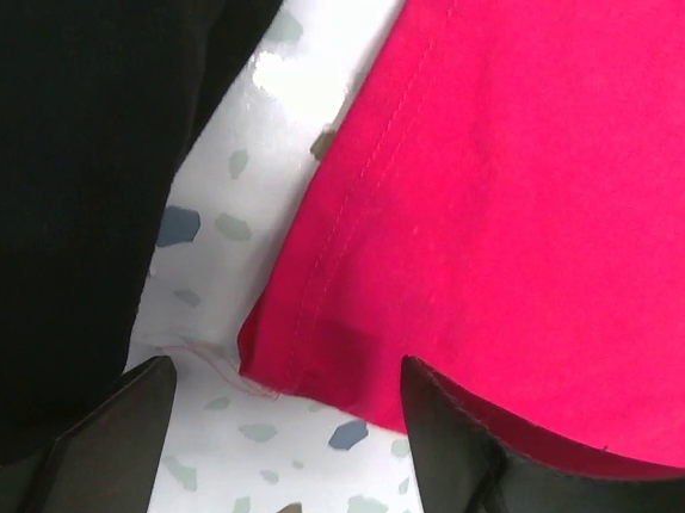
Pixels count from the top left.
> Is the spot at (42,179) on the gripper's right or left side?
left
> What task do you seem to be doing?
Handling cloth, perhaps folding or picking it up.
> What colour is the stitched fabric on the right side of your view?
Bright pinkish red.
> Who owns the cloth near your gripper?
I can't tell from the photo.
